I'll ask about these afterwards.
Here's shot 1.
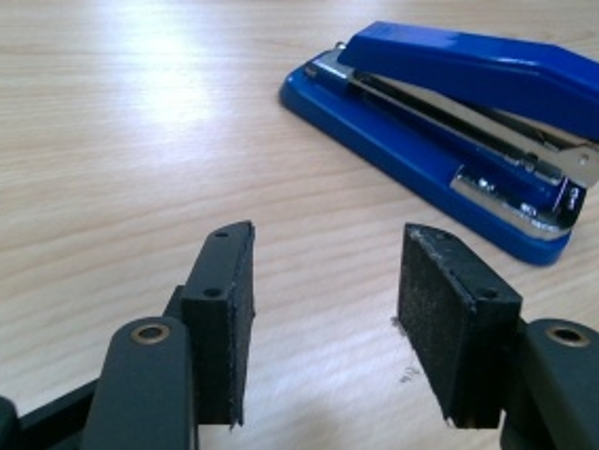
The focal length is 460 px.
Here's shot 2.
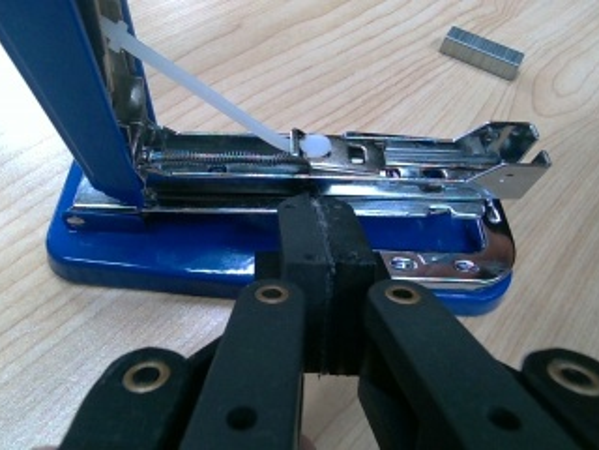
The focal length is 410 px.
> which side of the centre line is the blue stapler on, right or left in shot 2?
left
